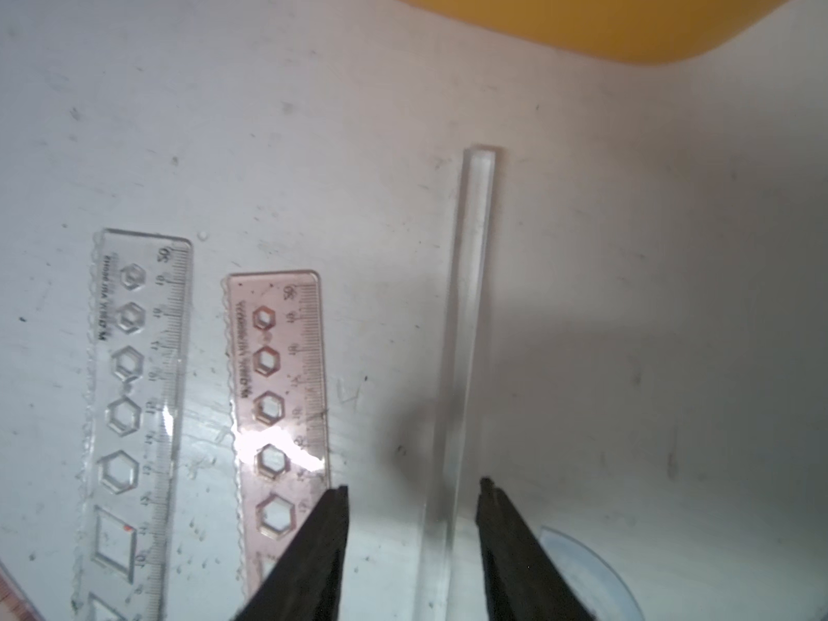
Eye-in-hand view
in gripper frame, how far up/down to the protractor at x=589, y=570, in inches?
Down 1.6 in.

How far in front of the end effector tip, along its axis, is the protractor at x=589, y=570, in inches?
About 0.3 in.

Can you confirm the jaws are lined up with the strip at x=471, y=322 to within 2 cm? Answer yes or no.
No.

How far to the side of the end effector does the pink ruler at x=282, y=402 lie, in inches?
Left 1.7 in.

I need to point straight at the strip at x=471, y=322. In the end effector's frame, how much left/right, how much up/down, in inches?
Right 0.8 in, up 1.3 in.

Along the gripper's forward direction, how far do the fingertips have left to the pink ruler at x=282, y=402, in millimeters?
About 29 mm.

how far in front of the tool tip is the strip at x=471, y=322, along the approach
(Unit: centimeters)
About 4.0 cm.

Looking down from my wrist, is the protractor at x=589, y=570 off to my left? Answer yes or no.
No.

